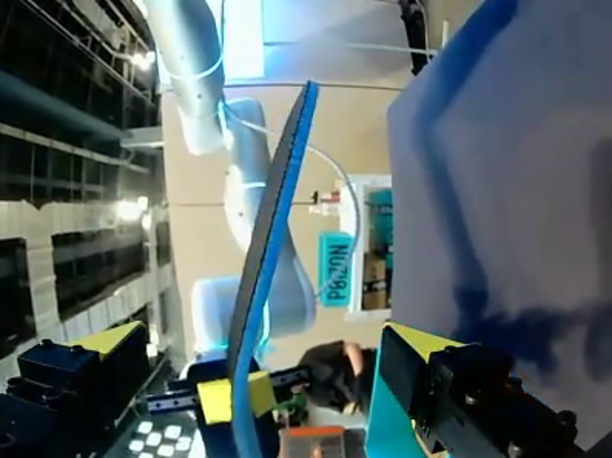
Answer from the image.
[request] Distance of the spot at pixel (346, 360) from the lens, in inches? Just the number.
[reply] 77.9
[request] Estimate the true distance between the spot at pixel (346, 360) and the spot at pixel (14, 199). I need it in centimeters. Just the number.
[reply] 532.8
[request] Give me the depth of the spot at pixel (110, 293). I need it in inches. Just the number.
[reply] 247.8
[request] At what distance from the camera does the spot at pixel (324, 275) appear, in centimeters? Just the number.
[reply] 181.7
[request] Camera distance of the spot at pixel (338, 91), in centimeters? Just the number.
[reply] 204.9
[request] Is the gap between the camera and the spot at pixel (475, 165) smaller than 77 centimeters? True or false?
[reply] True.
